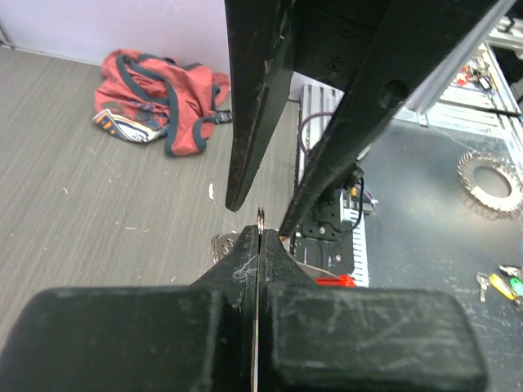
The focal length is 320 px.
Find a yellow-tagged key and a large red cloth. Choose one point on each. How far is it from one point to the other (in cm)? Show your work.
Yellow-tagged key: at (496, 281), depth ~ 55.8 cm
Large red cloth: at (172, 98), depth ~ 62.2 cm
Offset across the image ~ 68.1 cm
Depth offset = 62.2 - 55.8 = 6.4 cm
Distance = sqrt(offset across the image**2 + depth offset**2) = sqrt(68.1**2 + 6.4**2) = 68.4 cm
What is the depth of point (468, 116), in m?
0.80
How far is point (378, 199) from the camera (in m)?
0.62
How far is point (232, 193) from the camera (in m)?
0.14
